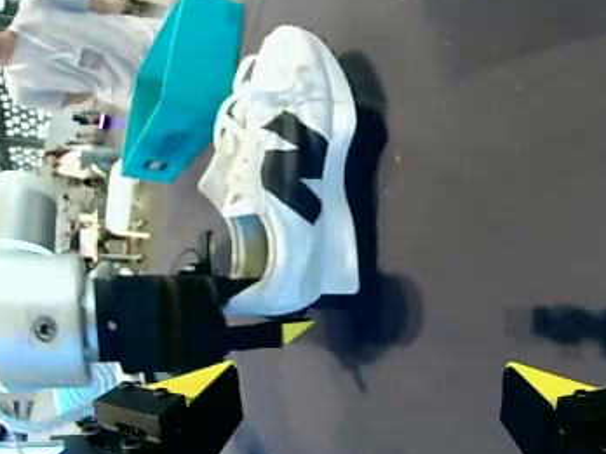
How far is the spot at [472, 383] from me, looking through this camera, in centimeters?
25.2 cm from the camera.
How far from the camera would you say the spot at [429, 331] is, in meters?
Depth: 0.291 m.
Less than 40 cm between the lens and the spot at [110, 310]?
Yes
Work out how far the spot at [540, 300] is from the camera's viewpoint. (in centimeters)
About 21.6 cm.
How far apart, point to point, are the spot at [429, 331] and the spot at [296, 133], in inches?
8.1 in or so.
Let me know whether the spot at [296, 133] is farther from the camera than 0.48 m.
No
